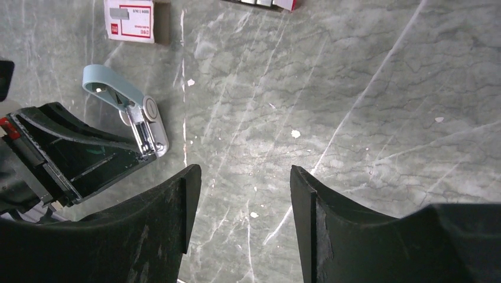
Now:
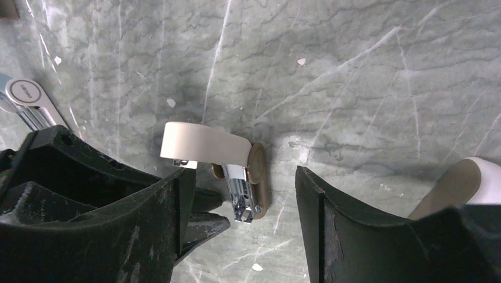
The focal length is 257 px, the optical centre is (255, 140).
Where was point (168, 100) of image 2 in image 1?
[293, 131]
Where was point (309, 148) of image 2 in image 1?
[427, 192]
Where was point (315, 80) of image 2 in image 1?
[448, 136]
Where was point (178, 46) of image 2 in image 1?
[321, 89]
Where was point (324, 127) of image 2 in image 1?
[447, 176]
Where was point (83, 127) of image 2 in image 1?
[191, 142]
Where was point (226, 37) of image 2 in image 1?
[371, 89]
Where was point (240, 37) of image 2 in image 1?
[384, 92]
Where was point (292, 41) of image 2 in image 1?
[434, 102]
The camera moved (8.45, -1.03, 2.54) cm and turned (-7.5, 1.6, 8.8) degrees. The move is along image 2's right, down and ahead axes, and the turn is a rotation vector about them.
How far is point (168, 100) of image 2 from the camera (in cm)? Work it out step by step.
Same point in image 1: (293, 131)
Lens distortion: small
Corrected for the turn = (293, 131) rotated by (7.5, -1.6, -8.8) degrees = (282, 92)
Disparity in x = 282 - 168 = 114 px
Pixels from centre = 282 - 255 = 27 px
Depth = (focal length × move right - pixels from centre × move ahead) / disparity = (257 × 8.45 - 27 × 2.54) / 114 = (2171.65 - 68.58) / 114 = 2103.07 / 114 = 18.4 cm
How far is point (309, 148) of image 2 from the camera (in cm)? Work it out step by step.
Same point in image 1: (427, 192)
Lens distortion: small
Corrected for the turn = (427, 192) rotated by (7.5, -1.6, -8.8) degrees = (418, 132)
Disparity in x = 418 - 309 = 109 px
Pixels from centre = 418 - 255 = 163 px
Depth = (focal length × move right - pixels from centre × move ahead) / disparity = (257 × 8.45 - 163 × 2.54) / 109 = (2171.65 - 414.02) / 109 = 1757.63 / 109 = 16.1 cm
